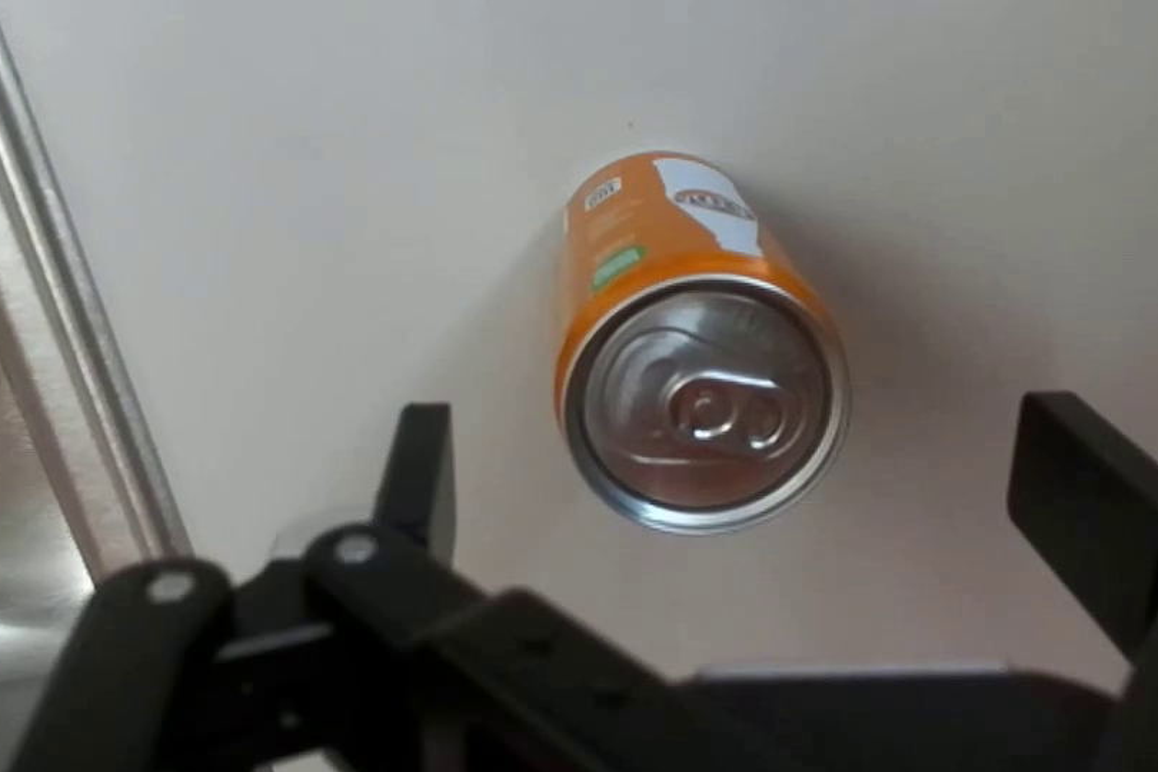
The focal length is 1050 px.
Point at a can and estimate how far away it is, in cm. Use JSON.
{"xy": [702, 383], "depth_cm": 18.9}
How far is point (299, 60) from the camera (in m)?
0.271
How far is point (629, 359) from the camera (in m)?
0.188
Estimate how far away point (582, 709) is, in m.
0.085
